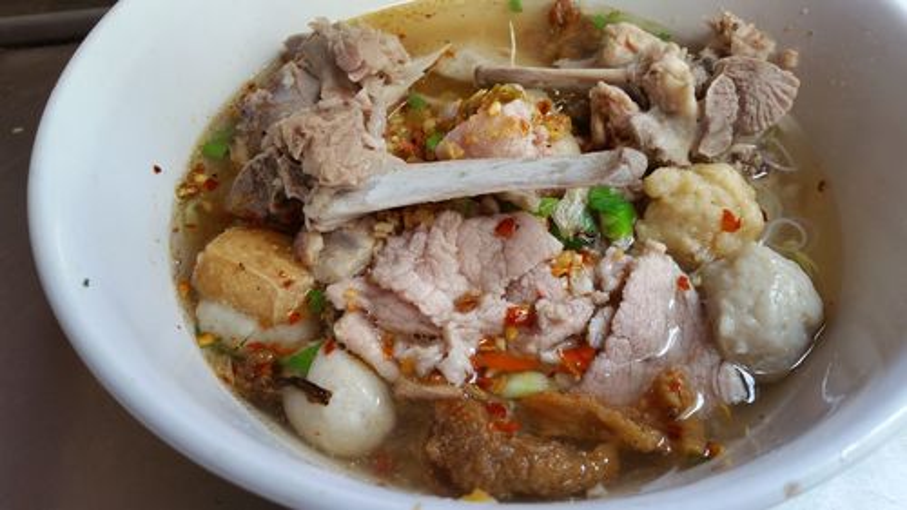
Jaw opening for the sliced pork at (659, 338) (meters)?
Maybe 0.037 m.

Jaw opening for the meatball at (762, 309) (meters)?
Maybe 0.028 m.

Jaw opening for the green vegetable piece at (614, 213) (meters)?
Maybe 0.009 m.

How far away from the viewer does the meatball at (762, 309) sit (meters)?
The camera is 0.288 m from the meatball at (762, 309).

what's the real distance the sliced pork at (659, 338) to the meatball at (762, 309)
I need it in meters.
It comes to 0.023 m.

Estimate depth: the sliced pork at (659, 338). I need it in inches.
Looks like 11.5 in.

